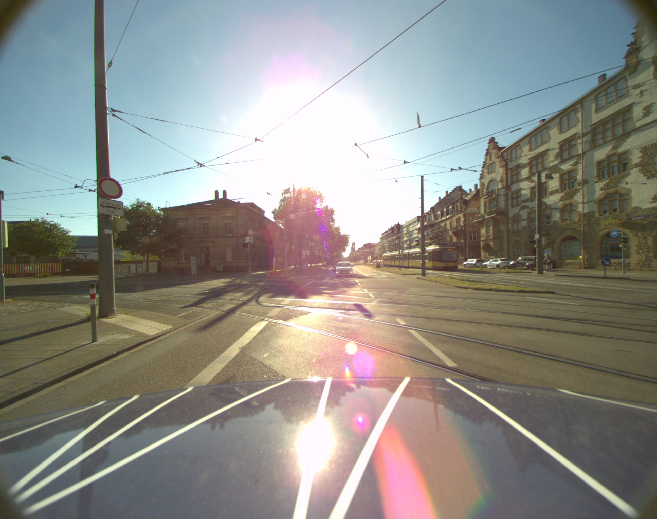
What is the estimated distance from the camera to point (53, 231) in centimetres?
2773

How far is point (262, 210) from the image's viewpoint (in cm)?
4356

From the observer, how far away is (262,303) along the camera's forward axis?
9.02m

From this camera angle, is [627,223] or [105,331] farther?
[627,223]

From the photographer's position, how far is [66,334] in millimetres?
5285

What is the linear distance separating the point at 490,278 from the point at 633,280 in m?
6.68

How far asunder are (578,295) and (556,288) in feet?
7.09

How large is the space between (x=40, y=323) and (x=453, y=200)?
72021 millimetres

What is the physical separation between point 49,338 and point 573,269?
35631mm

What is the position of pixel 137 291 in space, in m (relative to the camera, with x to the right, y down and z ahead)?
(-11.30, 1.72, 13.53)

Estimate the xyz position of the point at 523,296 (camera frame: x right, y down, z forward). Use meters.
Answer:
(7.52, 1.33, 8.96)

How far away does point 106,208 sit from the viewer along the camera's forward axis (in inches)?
250

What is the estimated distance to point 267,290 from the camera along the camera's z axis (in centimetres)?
1317

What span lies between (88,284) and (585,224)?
160 feet

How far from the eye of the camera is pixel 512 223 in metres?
35.3

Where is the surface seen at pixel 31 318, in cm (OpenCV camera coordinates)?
(-908, 170, 702)

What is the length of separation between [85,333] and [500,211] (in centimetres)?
4595

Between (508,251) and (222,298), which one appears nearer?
(222,298)

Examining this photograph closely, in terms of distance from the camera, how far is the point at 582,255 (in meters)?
25.1

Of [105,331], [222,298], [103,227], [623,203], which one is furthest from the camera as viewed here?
[103,227]

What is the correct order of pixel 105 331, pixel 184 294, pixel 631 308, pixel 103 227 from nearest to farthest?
pixel 105 331 → pixel 631 308 → pixel 184 294 → pixel 103 227

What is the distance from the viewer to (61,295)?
12.4 metres

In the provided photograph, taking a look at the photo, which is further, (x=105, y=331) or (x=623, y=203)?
(x=623, y=203)
